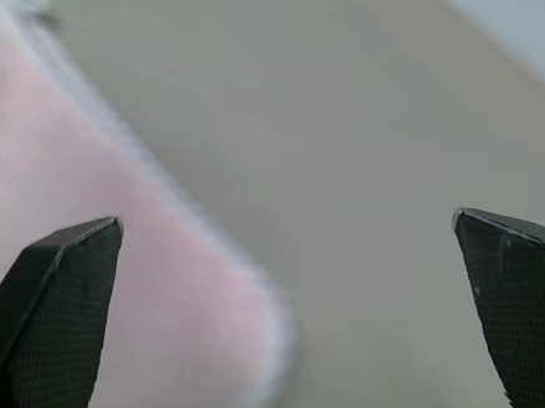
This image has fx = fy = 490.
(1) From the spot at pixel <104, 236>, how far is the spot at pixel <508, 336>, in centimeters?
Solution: around 7 centimeters
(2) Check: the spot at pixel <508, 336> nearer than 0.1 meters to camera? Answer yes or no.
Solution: yes
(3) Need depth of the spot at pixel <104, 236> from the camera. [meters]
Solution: around 0.09 meters
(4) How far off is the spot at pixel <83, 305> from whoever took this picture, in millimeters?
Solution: around 80 millimeters
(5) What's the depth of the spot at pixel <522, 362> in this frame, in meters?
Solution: around 0.08 meters
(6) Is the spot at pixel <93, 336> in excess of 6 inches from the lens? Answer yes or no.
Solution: no
